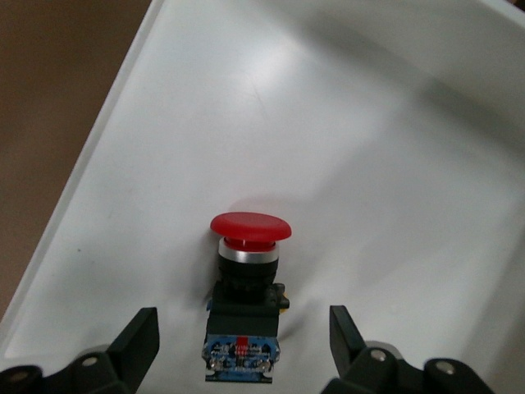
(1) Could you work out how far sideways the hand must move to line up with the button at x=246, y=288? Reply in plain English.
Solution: Laterally, the button at x=246, y=288 lies away from the gripper tips by 0.2 centimetres right.
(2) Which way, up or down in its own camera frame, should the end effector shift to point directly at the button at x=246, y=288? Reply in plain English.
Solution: In the wrist camera frame, the gripper points at the button at x=246, y=288 by going up.
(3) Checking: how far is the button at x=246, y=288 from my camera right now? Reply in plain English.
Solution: The scene depth at the button at x=246, y=288 is 15.1 centimetres.
